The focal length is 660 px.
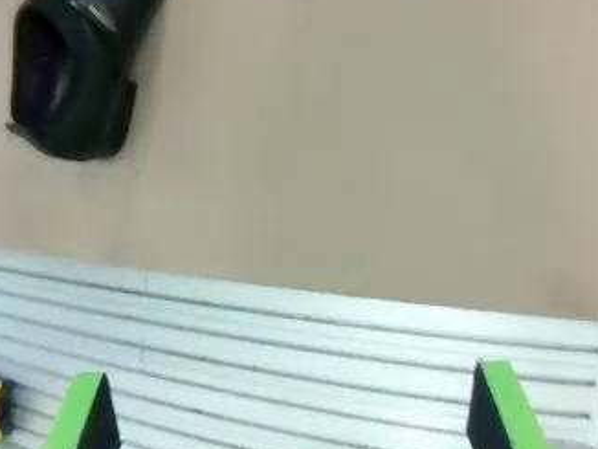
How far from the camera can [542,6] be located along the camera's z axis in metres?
0.421

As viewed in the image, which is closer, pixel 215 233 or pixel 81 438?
pixel 81 438

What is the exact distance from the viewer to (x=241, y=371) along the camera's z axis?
67.5 cm

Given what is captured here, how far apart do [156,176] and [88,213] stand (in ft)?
0.270

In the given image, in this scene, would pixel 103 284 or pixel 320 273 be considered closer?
pixel 320 273

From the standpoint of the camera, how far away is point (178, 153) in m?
0.540

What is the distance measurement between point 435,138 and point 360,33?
0.096 meters

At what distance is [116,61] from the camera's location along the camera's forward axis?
0.509m

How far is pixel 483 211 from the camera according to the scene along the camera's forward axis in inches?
17.51

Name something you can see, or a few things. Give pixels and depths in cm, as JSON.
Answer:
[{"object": "lone shoe", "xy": [85, 15], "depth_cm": 48.2}]

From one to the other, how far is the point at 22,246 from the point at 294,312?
0.903 feet

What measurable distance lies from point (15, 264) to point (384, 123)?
0.557 m

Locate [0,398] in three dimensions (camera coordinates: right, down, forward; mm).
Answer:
(-389, 233, 798)

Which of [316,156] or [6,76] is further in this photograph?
[6,76]

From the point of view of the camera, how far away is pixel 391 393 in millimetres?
611

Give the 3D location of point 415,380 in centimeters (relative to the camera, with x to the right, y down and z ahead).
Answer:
(10.8, 14.5, 60.2)

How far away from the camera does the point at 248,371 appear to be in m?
0.671

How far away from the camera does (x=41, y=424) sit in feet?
2.616
